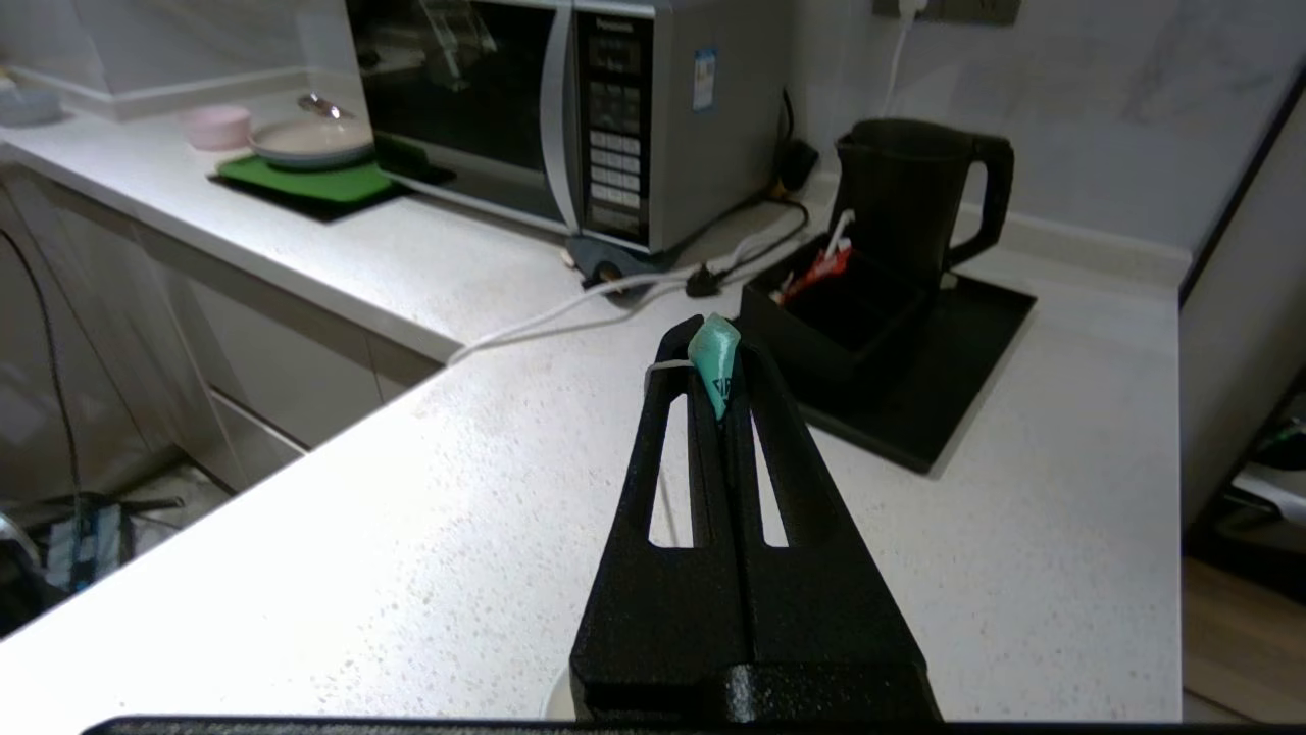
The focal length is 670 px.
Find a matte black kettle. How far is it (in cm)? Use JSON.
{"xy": [909, 156], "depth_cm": 62.8}
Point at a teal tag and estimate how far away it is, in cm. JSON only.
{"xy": [714, 343], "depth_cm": 10.6}
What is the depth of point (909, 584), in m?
0.451
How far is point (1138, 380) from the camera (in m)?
0.653
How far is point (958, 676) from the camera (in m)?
0.398
